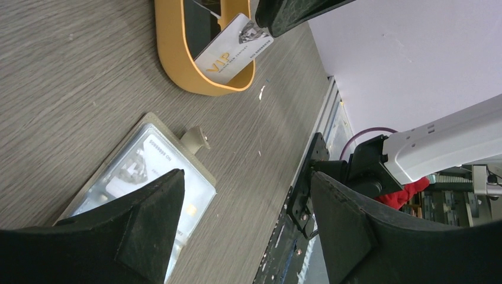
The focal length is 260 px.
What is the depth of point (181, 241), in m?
0.225
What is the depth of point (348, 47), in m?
0.583
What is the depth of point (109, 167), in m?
0.187
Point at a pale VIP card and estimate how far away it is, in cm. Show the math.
Location: (241, 41)
Edges: (217, 35), (247, 64)
Size in pixels = sqrt((247 - 217)^2 + (64 - 35)^2) = 42 px
Physical size: about 3.8 cm
Distance from the camera = focal length * physical size / size in pixels = 260 * 3.8 / 42 = 23.5 cm
